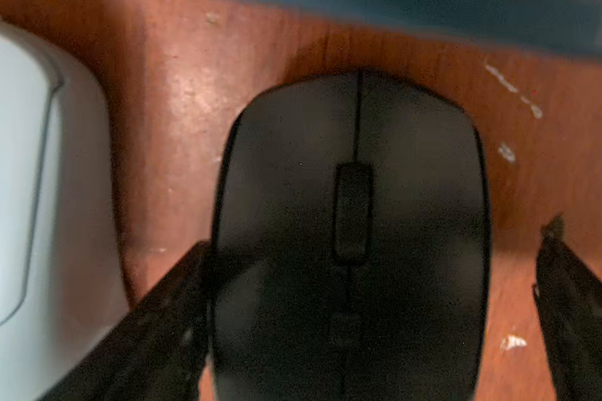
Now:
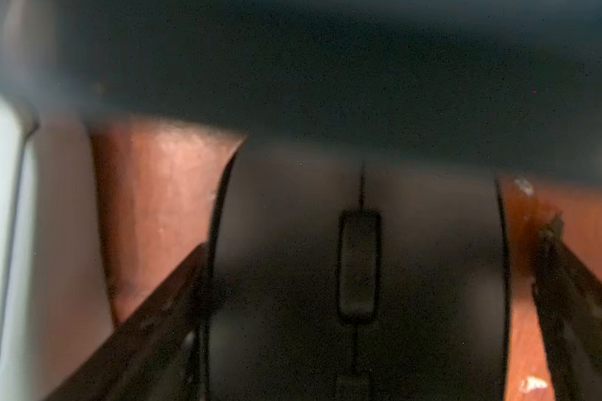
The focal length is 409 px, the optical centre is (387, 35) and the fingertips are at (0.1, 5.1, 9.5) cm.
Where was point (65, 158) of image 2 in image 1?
[85, 113]
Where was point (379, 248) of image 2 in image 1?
[371, 196]
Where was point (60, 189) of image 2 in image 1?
[81, 142]
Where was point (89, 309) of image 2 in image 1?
[102, 267]
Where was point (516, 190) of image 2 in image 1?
[498, 157]
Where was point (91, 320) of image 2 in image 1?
[103, 280]
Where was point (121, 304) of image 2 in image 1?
[131, 259]
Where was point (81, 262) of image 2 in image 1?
[96, 219]
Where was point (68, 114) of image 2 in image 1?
[87, 76]
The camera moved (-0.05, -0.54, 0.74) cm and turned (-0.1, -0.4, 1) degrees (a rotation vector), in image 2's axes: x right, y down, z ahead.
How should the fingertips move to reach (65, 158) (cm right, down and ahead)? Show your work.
Match in image 1: (85, 113)
Lens distortion: small, but non-square pixels can throw off triangulation
Depth ≈ 7.7 cm
Right of the camera ≈ -6.1 cm
Down from the camera ≈ 2.1 cm
Offset = (right, down, depth) - fingertips = (-6.1, 2.1, 7.7) - (0.1, 5.1, 9.5) = (-6.2, -3.0, -1.8) cm
Between the fingers? no
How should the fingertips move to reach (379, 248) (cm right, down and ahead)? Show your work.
Match in image 1: (371, 196)
Lens distortion: small
Without the rotation = (371, 196) rotated by (0.1, 0.4, -1) degrees = (377, 195)
Shift in y = 195 - 248 = -53 px
Pixels from centre = 195 - 35 = 160 px
Depth = (focal length * move down - pixels from centre * move ahead) / shift = (409 * (-0.54) - 160 * 0.74) / (-53) = (-220.86 - 118.4) / (-53) = -339.26 / (-53) = 6.4 cm
Right of the camera ≈ -0.1 cm
Down from the camera ≈ 3.1 cm
Offset = (right, down, depth) - fingertips = (-0.1, 3.1, 6.4) - (0.1, 5.1, 9.5) = (-0.2, -2.0, -3.1) cm
Between the fingers? no
